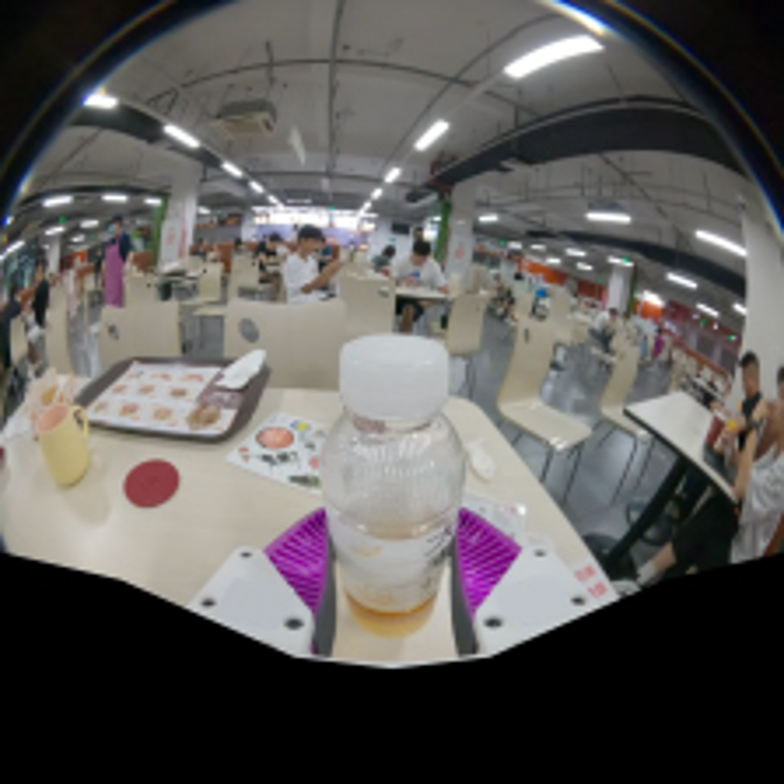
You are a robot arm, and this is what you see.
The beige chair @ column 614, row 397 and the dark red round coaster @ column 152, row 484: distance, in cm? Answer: 216.3
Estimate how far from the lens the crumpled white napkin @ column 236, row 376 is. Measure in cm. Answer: 53.9
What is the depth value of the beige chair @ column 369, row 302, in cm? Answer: 173.3
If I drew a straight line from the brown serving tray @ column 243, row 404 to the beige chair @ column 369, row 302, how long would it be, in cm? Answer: 139.6
